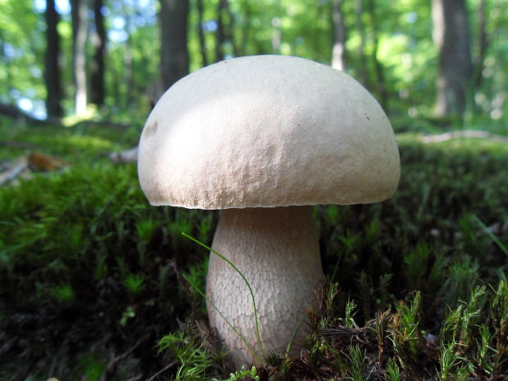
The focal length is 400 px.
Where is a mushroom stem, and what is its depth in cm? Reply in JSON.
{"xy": [267, 275], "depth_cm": 18.0}
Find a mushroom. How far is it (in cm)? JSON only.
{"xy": [265, 181], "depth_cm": 14.6}
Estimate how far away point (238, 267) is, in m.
0.184
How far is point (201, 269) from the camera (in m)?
0.214
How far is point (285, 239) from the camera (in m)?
0.185
